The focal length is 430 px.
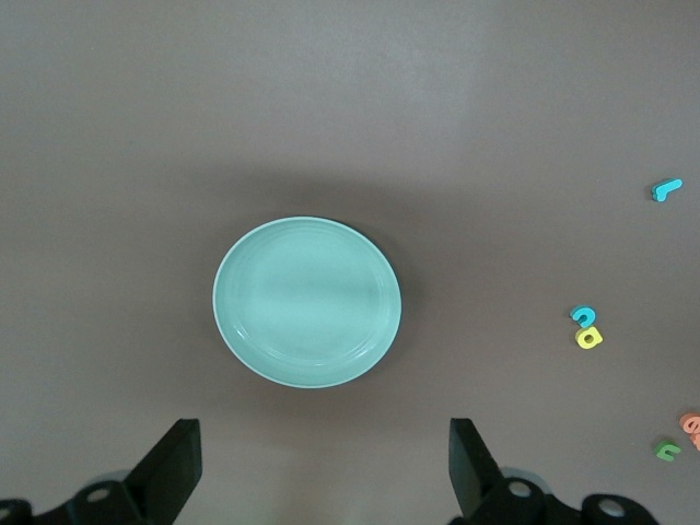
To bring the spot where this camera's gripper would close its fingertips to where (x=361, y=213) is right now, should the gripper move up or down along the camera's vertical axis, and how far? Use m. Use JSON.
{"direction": "up", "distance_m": 0.117}

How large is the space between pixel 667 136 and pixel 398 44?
0.275 meters

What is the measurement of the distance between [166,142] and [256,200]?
0.102m

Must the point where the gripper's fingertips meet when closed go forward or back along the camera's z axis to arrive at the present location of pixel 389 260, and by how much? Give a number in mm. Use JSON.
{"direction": "forward", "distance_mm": 287}

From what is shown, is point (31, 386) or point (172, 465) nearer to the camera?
point (172, 465)

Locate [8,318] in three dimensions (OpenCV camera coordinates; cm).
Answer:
(-39.2, 5.9, 47.8)

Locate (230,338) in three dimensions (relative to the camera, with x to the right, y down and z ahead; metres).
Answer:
(-0.133, 0.077, 0.459)

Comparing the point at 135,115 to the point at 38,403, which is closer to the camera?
the point at 135,115

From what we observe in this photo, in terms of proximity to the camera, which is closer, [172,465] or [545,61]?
[172,465]

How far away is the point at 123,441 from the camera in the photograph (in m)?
0.535

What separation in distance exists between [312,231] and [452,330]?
19.3 cm

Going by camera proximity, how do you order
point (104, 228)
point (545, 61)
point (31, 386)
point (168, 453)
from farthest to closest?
1. point (31, 386)
2. point (104, 228)
3. point (545, 61)
4. point (168, 453)

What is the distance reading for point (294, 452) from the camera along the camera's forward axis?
1.768 feet

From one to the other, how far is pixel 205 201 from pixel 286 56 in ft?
0.530

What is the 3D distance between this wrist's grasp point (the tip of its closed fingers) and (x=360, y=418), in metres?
0.377

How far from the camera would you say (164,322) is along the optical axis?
0.478 meters

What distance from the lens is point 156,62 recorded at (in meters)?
0.388

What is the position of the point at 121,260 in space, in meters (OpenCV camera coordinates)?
(-0.249, -0.007, 0.453)

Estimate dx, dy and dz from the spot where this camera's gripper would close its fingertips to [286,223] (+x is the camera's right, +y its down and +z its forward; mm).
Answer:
(-56, -105, 255)

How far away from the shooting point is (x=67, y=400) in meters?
0.515

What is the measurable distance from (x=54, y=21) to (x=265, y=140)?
210mm

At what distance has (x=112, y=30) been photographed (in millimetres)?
379

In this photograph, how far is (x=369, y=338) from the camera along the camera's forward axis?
47.1cm

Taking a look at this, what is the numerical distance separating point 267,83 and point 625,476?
0.640 m

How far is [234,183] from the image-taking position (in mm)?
425

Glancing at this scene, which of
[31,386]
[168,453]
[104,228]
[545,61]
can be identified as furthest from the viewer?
[31,386]

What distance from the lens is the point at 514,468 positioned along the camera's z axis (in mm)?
545
